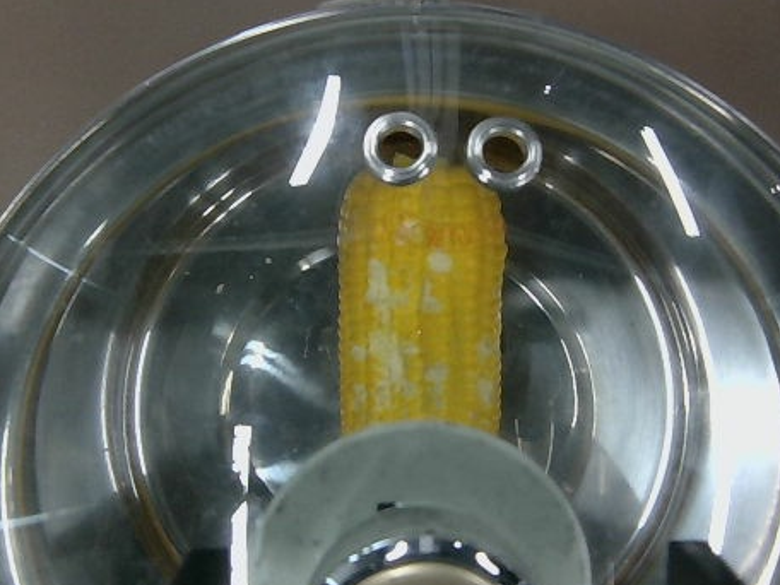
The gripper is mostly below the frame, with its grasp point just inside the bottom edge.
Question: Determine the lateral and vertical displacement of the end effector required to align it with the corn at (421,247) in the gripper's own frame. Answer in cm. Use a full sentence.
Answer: To center the corn at (421,247) on the tool axis, the gripper moves 0.2 cm to the left and 6.0 cm up.

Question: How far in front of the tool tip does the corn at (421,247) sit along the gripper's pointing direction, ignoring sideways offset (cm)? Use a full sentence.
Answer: To be level with the corn at (421,247), the gripper must still advance 7.0 cm.

